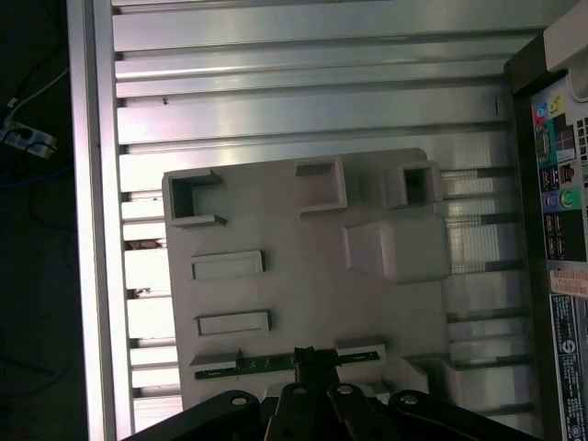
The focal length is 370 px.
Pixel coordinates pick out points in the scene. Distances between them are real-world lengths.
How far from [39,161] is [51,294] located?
1.346 feet

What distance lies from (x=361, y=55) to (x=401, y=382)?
0.894 feet

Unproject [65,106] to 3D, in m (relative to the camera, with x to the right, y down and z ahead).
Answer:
(-0.705, -0.373, 1.120)

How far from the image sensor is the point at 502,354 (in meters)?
0.300

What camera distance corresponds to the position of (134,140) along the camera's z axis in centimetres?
30.1

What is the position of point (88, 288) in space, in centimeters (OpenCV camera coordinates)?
(-16.6, 5.1, 29.4)

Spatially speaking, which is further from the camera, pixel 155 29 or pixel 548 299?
pixel 155 29

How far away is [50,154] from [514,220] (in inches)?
48.90

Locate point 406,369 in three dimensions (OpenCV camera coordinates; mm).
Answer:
(90, 114, 286)

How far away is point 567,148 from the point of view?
25.8cm

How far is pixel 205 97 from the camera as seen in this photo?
304 millimetres

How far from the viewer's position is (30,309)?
1095mm

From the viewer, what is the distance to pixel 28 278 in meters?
1.097

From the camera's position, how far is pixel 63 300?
1.098m

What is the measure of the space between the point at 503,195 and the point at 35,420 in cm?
138.3

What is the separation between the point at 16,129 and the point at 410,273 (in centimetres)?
131.9

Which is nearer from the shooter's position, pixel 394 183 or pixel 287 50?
pixel 394 183

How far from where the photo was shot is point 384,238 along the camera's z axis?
0.158 metres

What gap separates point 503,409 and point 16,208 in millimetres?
1313

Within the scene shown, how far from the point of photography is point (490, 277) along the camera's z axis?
0.302 metres
